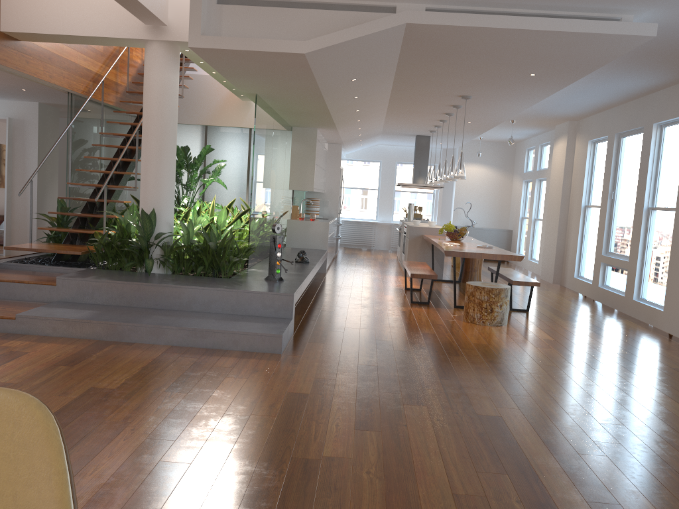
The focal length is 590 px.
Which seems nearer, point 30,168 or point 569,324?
point 569,324

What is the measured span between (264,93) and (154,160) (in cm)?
141

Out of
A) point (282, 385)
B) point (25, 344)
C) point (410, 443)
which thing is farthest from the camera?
point (25, 344)

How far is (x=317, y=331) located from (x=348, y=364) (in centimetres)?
101

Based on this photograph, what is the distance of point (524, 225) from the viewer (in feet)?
41.5

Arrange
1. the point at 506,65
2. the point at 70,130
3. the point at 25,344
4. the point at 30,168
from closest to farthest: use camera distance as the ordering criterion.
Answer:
1. the point at 25,344
2. the point at 506,65
3. the point at 70,130
4. the point at 30,168

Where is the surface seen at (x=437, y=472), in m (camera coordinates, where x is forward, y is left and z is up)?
(2.69, -0.45, -1.00)

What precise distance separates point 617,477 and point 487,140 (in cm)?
1137

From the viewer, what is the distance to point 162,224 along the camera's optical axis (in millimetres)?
5735

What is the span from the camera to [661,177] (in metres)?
6.95

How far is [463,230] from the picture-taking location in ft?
27.7

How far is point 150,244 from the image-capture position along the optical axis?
562 cm

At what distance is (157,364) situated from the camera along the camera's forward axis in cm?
403

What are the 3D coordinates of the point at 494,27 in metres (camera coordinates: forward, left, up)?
(4.29, -1.13, 1.66)

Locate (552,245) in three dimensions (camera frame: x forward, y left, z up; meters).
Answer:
(10.02, -3.63, 0.15)

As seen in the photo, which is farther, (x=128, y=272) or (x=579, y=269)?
(x=579, y=269)

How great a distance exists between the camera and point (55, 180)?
374 inches

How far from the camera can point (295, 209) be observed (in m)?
9.76

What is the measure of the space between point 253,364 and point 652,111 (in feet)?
19.0

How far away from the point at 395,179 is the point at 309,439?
1184 cm

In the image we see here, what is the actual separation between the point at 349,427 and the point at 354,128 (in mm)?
7127

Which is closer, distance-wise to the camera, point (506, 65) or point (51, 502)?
point (51, 502)

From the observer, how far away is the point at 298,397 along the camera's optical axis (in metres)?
3.57
